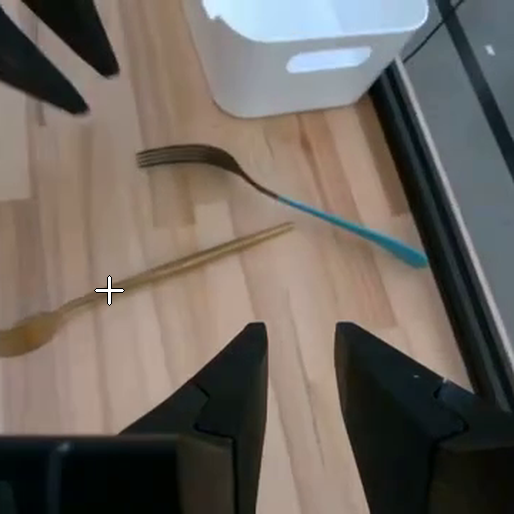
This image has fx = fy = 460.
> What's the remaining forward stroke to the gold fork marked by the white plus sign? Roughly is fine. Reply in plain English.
Approx. 151 millimetres.
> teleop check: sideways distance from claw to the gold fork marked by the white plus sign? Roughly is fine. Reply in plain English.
Approximately 101 millimetres left.
